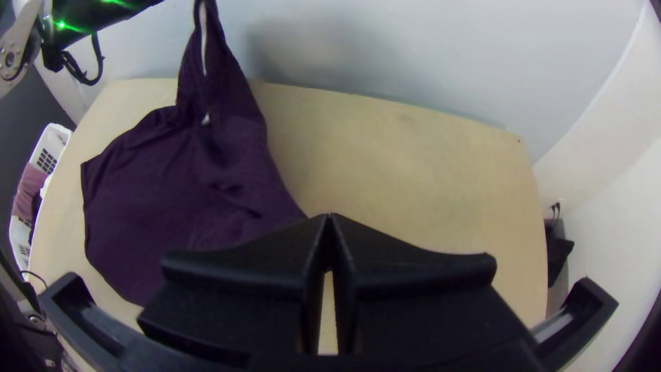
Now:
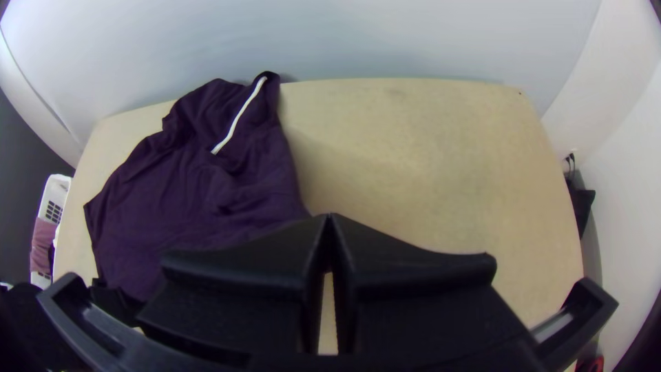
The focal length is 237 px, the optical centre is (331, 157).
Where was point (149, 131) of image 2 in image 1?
[162, 103]
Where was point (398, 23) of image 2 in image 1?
[422, 53]
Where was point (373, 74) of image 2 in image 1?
[387, 95]
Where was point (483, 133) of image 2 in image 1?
[477, 172]
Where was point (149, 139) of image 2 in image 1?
[160, 111]
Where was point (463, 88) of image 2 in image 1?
[468, 126]
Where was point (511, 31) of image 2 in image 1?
[524, 81]
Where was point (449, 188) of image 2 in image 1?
[438, 216]
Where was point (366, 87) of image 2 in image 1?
[380, 107]
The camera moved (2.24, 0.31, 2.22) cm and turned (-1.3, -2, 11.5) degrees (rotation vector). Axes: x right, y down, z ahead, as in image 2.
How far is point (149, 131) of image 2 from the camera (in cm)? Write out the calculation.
Same point in image 1: (162, 103)
Lens distortion: too large to triangulate
Depth: about 41.3 cm
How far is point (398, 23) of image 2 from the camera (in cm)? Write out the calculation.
Same point in image 1: (422, 53)
Lens distortion: too large to triangulate
Depth: about 36.2 cm
